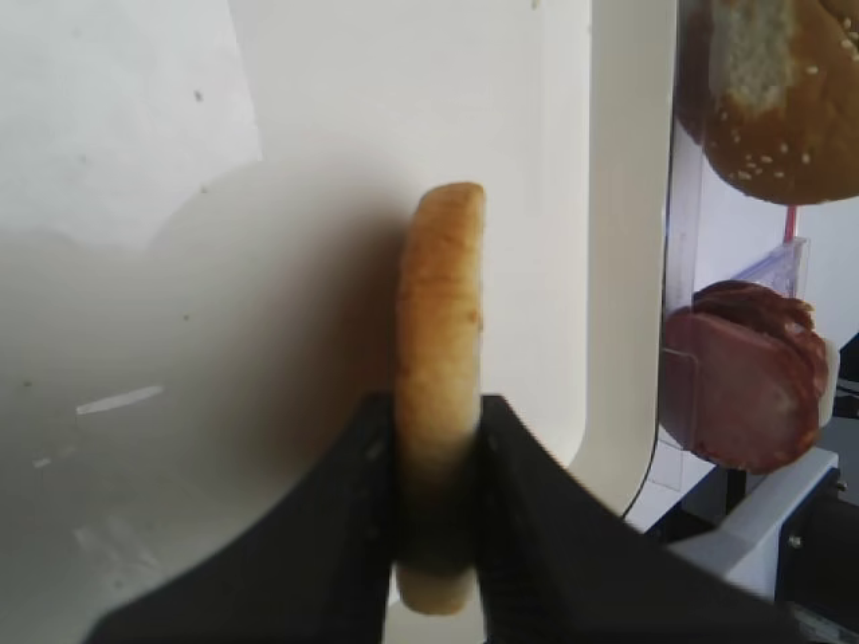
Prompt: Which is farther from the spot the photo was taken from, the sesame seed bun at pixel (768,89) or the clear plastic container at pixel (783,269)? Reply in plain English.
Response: The clear plastic container is more distant.

